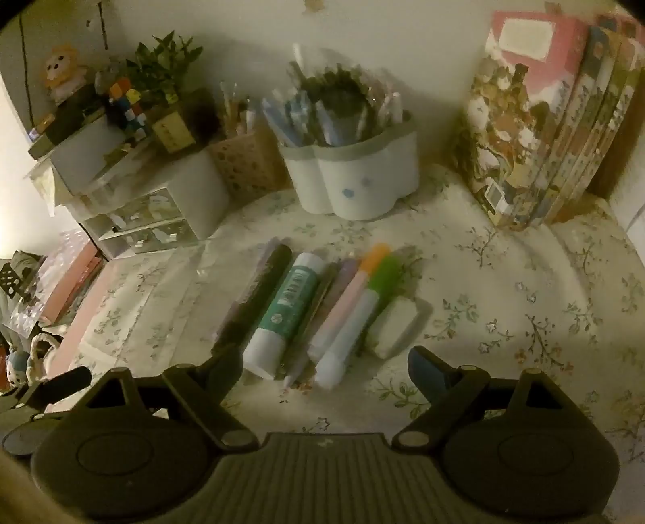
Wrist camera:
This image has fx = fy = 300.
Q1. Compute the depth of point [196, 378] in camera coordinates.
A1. Approximately 8.7 cm.

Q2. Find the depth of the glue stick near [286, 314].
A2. Approximately 21.9 cm.

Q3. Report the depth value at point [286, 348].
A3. Approximately 21.0 cm.

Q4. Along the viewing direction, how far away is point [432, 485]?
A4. Approximately 4.0 cm.

